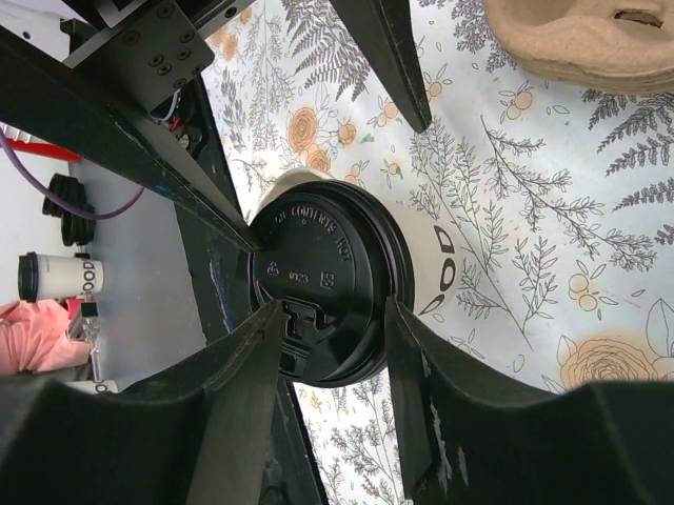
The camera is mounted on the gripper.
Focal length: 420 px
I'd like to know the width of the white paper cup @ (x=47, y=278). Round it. About 7 centimetres
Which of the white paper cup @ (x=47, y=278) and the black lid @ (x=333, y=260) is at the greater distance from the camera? The white paper cup
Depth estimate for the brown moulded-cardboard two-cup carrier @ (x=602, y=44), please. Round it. About 15 centimetres
